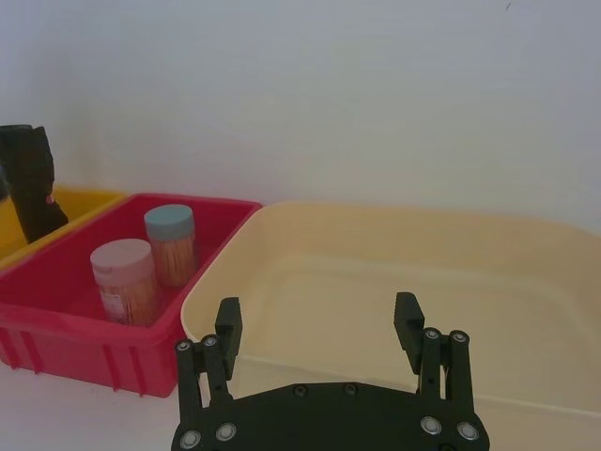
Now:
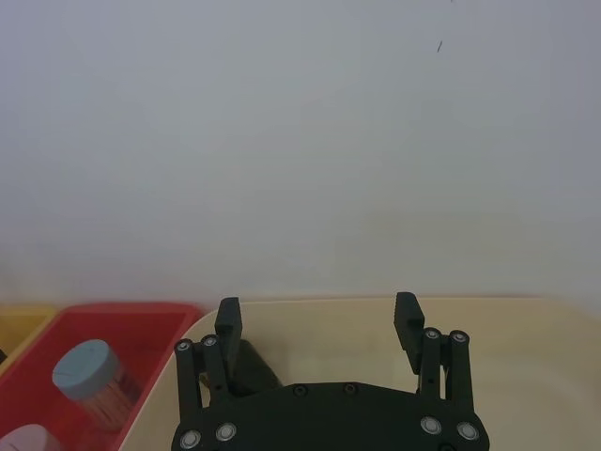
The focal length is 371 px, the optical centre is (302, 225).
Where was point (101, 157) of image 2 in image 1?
[220, 59]
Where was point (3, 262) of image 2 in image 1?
[80, 151]
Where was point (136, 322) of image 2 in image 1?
[200, 214]
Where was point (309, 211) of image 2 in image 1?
[380, 128]
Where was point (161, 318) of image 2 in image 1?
[225, 211]
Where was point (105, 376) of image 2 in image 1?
[189, 229]
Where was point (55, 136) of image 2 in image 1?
[187, 35]
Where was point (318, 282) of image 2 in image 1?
[369, 197]
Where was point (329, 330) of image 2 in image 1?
[374, 234]
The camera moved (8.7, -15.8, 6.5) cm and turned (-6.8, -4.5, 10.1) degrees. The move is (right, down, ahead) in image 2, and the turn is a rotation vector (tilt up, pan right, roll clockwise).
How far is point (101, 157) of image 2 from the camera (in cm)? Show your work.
Same point in image 1: (220, 59)
Lens distortion: small
With the camera's turn undone = (220, 59) rotated by (6.8, 4.5, -10.1) degrees = (213, 22)
Shift in y = 22 − 157 = -135 px
Pixels from centre = 22 − 225 = -203 px
Depth = (focal length × move down − pixels from centre × move ahead) ÷ shift = (371 × (-15.8) − (-203) × 6.5) ÷ (-135) = (-5861.8 − (-1319.5)) ÷ (-135) = -4542.3 ÷ (-135) = 33.6 cm
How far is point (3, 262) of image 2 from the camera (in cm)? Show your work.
Same point in image 1: (80, 151)
Lens distortion: small
With the camera's turn undone = (80, 151) rotated by (6.8, 4.5, -10.1) degrees = (100, 146)
Shift in y = 146 − 262 = -116 px
Pixels from centre = 146 − 225 = -79 px
Depth = (focal length × move down − pixels from centre × move ahead) ÷ shift = (371 × (-15.8) − (-79) × 6.5) ÷ (-116) = (-5861.8 − (-513.5)) ÷ (-116) = -5348.3 ÷ (-116) = 46.1 cm
